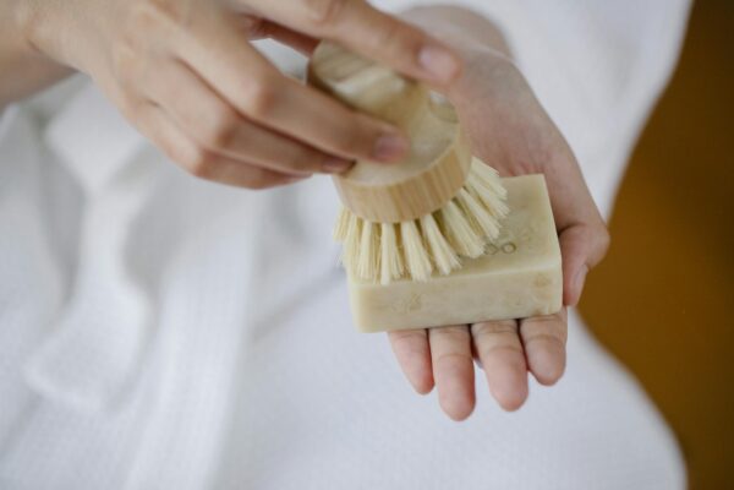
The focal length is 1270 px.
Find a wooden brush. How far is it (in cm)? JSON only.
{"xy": [414, 186], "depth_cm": 36.3}
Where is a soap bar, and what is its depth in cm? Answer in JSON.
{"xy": [480, 278], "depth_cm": 39.9}
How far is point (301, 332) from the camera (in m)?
0.497
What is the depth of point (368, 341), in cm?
49.7
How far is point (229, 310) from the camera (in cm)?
48.4
